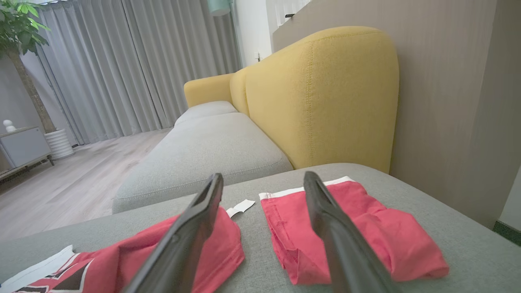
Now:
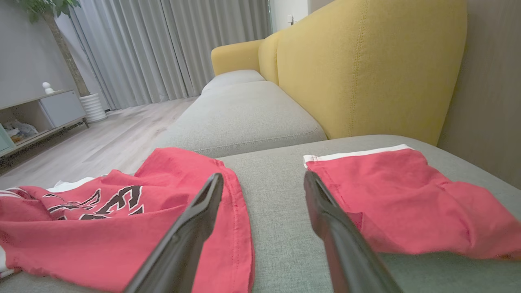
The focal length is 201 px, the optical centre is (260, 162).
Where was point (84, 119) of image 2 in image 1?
[48, 156]
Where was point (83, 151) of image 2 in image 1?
[46, 191]
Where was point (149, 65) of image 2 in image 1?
[121, 99]
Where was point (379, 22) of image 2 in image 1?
[324, 67]
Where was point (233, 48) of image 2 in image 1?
[205, 81]
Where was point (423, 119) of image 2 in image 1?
[373, 146]
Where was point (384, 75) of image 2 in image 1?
[333, 111]
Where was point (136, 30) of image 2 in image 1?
[107, 66]
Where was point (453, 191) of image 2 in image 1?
[384, 219]
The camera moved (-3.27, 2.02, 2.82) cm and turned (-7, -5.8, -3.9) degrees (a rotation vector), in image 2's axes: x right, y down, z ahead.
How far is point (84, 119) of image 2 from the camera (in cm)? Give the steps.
Same point in image 1: (48, 156)
Lens distortion: too large to triangulate
Depth by eye ~ 244.8 cm
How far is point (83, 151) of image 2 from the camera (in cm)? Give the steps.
Same point in image 1: (46, 191)
Lens distortion: too large to triangulate
Depth by eye ~ 172.1 cm
